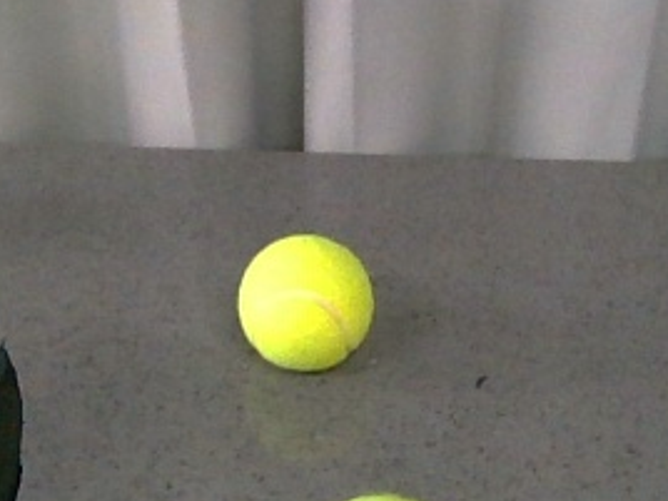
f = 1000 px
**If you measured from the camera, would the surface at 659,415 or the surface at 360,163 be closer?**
The surface at 659,415

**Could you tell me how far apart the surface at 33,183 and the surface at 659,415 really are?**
42.1 centimetres

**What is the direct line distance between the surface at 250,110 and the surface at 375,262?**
17.9 centimetres

